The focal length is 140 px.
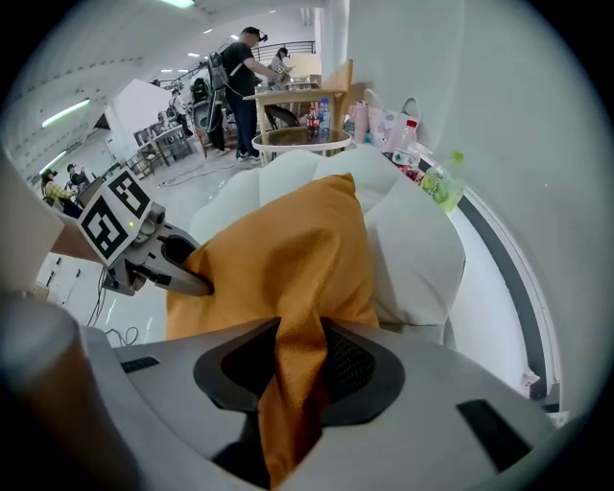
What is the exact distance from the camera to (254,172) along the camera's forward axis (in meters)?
0.504

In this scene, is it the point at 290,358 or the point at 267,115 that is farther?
the point at 267,115

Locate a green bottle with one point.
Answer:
(449, 177)

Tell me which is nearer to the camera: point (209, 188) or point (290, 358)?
point (290, 358)

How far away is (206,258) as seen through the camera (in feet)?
0.567

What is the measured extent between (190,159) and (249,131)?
1.982 m

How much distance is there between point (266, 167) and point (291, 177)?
0.474 ft

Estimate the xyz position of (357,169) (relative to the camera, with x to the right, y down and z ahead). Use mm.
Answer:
(114, -174, 285)

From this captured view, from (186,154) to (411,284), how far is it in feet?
14.043

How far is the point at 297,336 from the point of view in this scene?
0.297 feet

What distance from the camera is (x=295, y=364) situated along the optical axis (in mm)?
84

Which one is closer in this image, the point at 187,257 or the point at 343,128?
the point at 187,257

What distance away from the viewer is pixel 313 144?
0.583 meters

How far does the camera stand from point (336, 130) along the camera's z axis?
0.787 metres

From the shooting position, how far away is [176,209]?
1.141 meters

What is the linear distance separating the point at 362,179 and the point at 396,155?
0.257 m

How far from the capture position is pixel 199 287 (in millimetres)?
168

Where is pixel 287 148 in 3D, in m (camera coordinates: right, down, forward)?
(-0.082, -0.460, 0.583)
